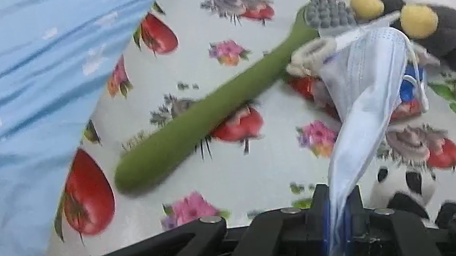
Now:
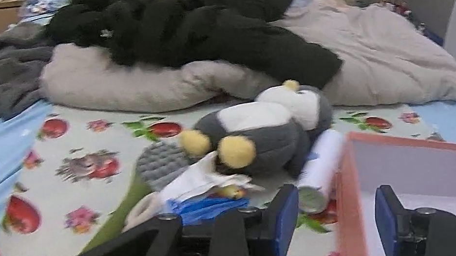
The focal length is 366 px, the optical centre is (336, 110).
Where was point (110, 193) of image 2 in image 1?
[263, 35]
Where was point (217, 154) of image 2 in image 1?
[397, 18]
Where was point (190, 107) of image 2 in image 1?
out of view
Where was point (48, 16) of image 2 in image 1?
out of view
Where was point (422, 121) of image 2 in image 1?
out of view
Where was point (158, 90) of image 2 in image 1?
out of view
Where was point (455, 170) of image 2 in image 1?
out of view
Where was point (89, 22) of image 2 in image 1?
out of view
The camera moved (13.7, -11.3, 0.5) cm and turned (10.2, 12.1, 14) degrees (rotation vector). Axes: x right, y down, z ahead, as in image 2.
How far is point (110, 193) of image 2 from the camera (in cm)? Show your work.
Match in image 1: (263, 35)
Lens distortion: too large to triangulate
Depth by eye: about 49.9 cm
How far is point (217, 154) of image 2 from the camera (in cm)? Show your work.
Match in image 1: (397, 18)
Lens distortion: too large to triangulate
Depth by eye: about 53.9 cm
